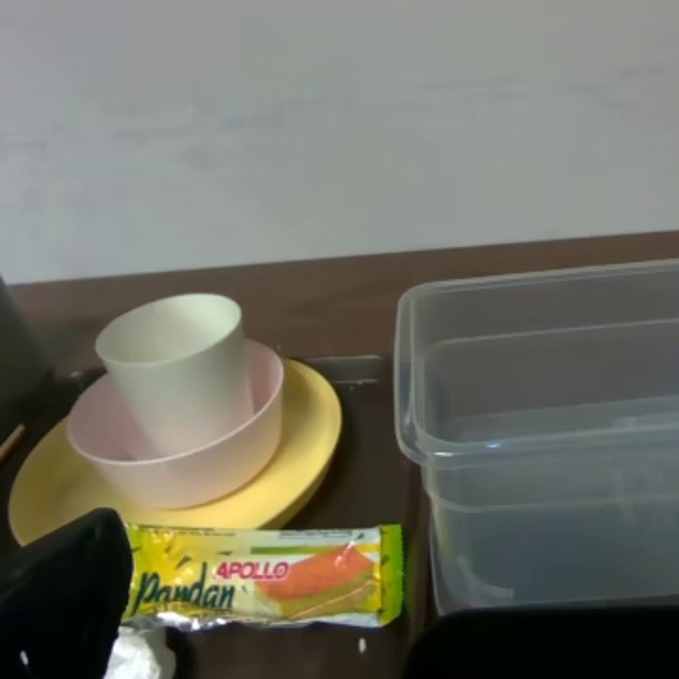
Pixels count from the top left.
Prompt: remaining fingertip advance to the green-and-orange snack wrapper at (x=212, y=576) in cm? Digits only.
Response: 13

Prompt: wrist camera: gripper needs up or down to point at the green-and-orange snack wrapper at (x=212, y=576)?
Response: down

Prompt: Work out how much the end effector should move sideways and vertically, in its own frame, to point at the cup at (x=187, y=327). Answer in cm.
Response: left 13 and down 7

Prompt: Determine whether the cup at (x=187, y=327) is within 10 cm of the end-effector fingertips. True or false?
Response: False

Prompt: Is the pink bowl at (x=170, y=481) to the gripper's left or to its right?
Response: left

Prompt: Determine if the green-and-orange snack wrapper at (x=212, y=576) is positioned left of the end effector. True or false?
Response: True

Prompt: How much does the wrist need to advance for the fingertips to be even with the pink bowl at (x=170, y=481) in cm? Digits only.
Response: 18

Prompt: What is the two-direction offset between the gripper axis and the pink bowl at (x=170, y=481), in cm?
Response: left 13 and down 13

